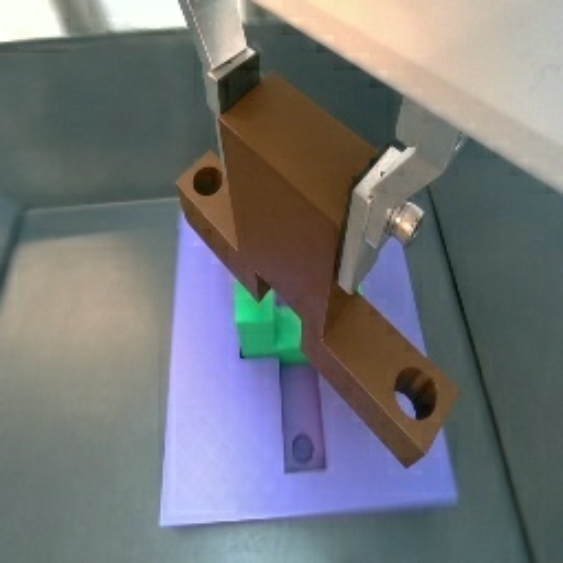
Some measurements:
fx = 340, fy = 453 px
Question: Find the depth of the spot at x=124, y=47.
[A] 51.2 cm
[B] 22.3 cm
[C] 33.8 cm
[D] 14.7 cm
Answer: C

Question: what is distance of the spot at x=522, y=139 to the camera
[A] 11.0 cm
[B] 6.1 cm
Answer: B

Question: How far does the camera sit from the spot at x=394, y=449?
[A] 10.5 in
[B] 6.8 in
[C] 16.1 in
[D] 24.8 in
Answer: B

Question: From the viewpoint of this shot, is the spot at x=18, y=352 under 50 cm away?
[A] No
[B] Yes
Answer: B

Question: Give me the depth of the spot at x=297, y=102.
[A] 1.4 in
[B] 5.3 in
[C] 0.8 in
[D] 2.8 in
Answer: B

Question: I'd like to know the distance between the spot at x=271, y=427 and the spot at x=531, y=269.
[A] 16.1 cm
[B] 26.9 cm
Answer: B

